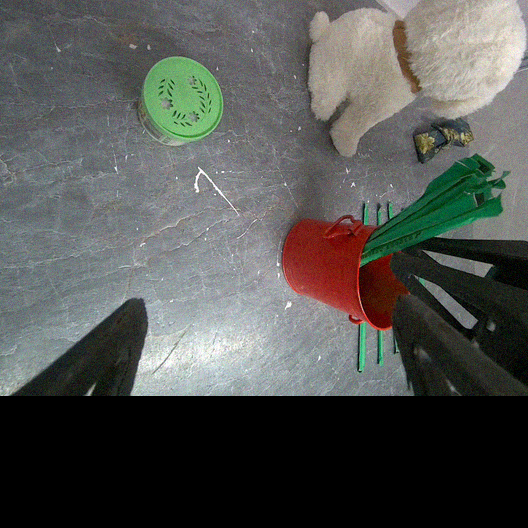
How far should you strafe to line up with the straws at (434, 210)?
127 millimetres to the right
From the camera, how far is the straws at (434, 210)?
203 millimetres
